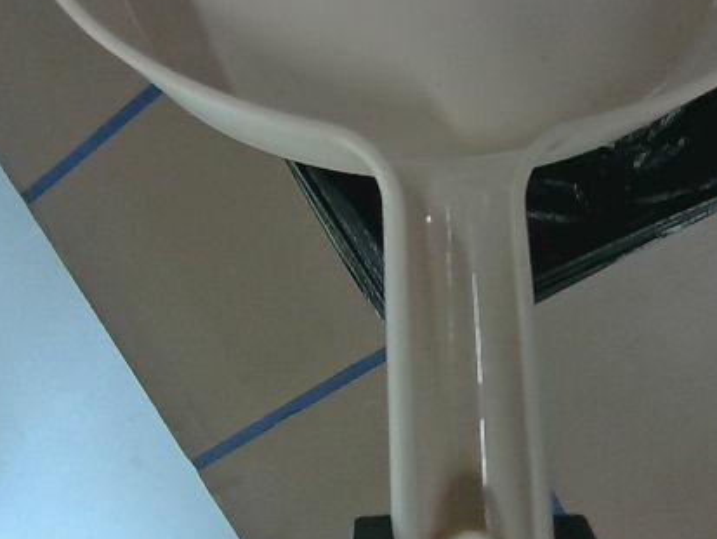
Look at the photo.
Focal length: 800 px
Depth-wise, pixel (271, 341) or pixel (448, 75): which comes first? Pixel (448, 75).
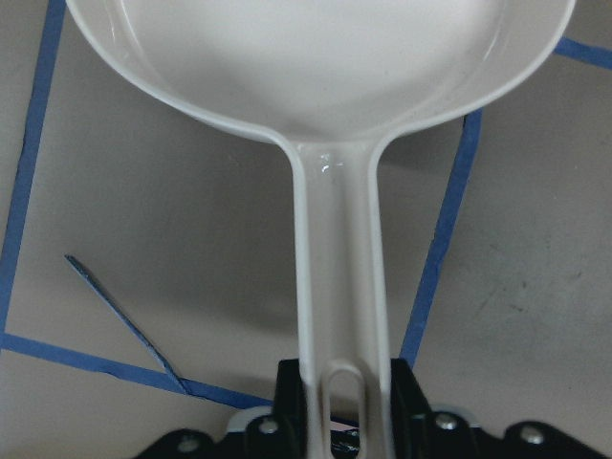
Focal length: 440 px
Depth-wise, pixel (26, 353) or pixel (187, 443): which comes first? Pixel (187, 443).
